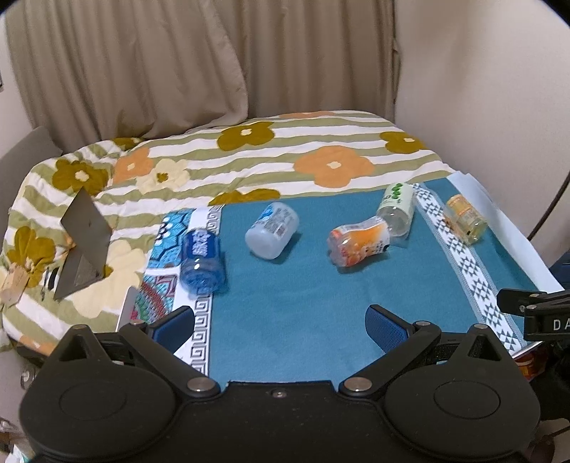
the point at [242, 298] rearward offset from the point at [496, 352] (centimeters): 31.3
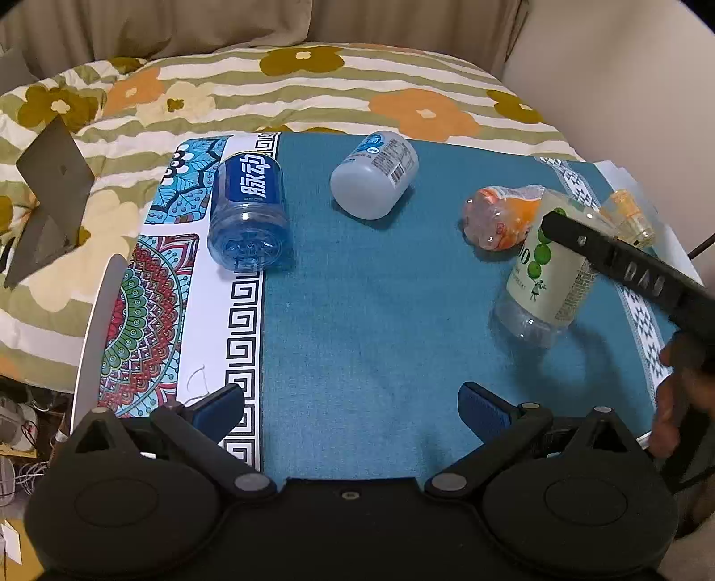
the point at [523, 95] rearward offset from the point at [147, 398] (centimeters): 81.8
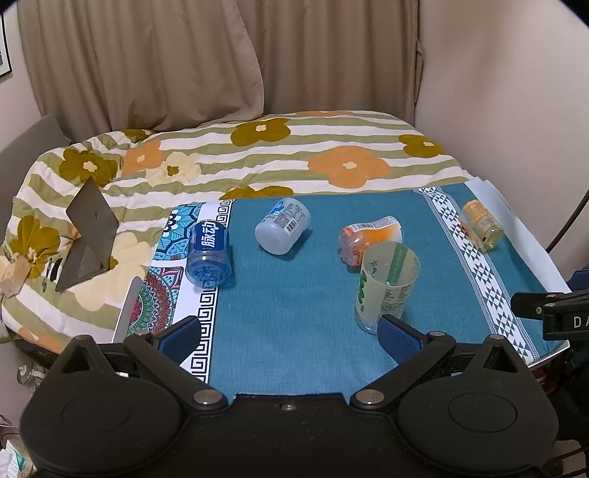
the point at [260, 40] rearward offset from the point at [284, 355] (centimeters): 73.3
